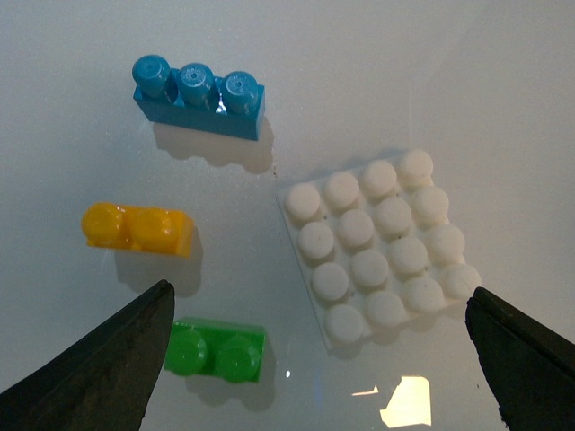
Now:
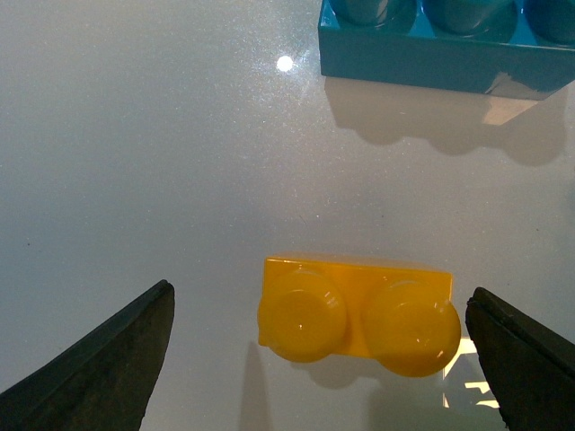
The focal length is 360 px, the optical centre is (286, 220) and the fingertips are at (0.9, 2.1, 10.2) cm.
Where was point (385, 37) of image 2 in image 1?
[165, 104]
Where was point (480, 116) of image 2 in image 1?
[229, 146]
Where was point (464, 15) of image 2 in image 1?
[195, 97]
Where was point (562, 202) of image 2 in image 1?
[269, 193]
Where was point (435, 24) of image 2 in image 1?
[184, 101]
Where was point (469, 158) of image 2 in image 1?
[225, 169]
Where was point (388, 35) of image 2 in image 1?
[165, 104]
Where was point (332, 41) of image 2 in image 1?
[143, 105]
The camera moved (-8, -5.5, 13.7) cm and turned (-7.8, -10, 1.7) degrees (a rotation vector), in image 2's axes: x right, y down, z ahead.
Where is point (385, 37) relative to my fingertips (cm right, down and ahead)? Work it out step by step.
In image 1: (165, 104)
Lens distortion: small
Corrected for the turn = (165, 104) rotated by (7.8, 10, -1.7) degrees = (223, 56)
Parallax in x = 223 - 385 = -162 px
Pixels from centre = 223 - 286 = -63 px
Depth = (focal length * move right - pixels from centre * move ahead) / parallax = (360 * (-8) - (-63) * 13.7) / (-162) = (-2880 - (-863.1)) / (-162) = -2016.9 / (-162) = 12.5 cm
Right of the camera = (x - centre x) * depth / focal length = (385 - 286) * 12.5 / 360 = 3.4 cm
Down from the camera = (y - centre y) * depth / focal length = (37 - 220) * 12.5 / 360 = -6.4 cm
From the fingertips = (right, down, depth) - fingertips = (3.4, -6.4, 12.5) - (0.9, 2.1, 10.2) = (2.5, -8.5, 2.3) cm
Between the fingers? no
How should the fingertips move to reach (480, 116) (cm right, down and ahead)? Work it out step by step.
In image 1: (229, 146)
Lens distortion: small
Corrected for the turn = (229, 146) rotated by (7.8, 10, -1.7) degrees = (288, 95)
Parallax in x = 288 - 480 = -192 px
Pixels from centre = 288 - 286 = 2 px
Depth = (focal length * move right - pixels from centre * move ahead) / parallax = (360 * (-8) - 2 * 13.7) / (-192) = (-2880 - 27.4) / (-192) = -2907.4 / (-192) = 15.1 cm
Right of the camera ~ 8.2 cm
Down from the camera ~ -4.5 cm
From the fingertips = (right, down, depth) - fingertips = (8.2, -4.5, 15.1) - (0.9, 2.1, 10.2) = (7.3, -6.6, 4.9) cm
Between the fingers? no
